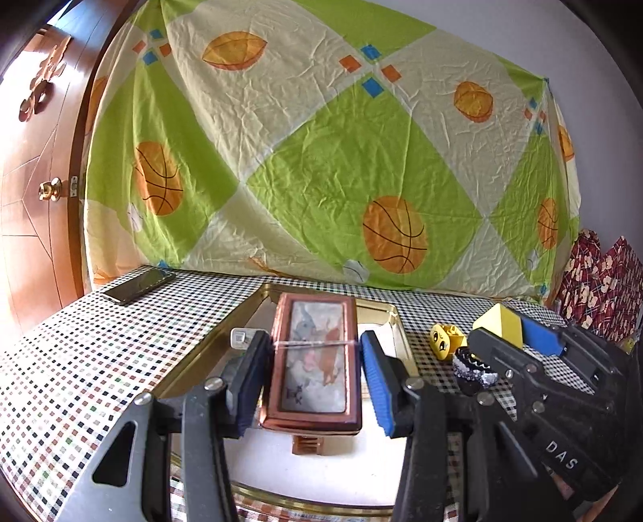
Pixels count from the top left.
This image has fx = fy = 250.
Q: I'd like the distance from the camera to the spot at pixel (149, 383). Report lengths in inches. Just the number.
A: 7.5
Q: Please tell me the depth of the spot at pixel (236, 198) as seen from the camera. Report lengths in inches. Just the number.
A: 18.3
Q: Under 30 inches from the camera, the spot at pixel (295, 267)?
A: Yes
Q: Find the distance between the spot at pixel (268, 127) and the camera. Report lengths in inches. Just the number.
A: 15.8
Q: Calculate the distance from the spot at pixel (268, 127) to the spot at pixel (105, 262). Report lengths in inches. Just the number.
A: 19.9
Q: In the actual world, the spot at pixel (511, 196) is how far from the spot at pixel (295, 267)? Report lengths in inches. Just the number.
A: 23.3
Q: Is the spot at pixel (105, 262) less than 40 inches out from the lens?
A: Yes
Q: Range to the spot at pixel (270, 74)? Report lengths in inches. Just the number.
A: 14.3
